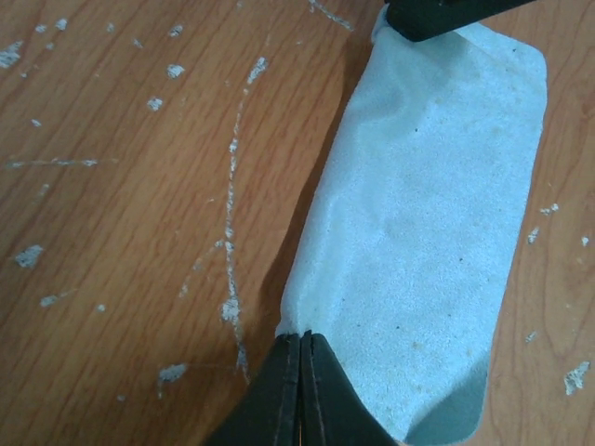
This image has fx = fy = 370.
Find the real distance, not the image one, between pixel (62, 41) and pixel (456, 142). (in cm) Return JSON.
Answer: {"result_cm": 12.3}
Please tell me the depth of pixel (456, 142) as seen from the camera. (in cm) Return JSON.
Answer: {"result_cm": 11.8}
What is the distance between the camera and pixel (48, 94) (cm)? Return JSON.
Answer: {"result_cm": 9.9}
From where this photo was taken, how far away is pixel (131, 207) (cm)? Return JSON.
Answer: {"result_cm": 9.8}
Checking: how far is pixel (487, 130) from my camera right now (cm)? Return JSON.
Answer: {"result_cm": 12.2}
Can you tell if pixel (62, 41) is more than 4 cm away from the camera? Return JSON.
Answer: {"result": true}
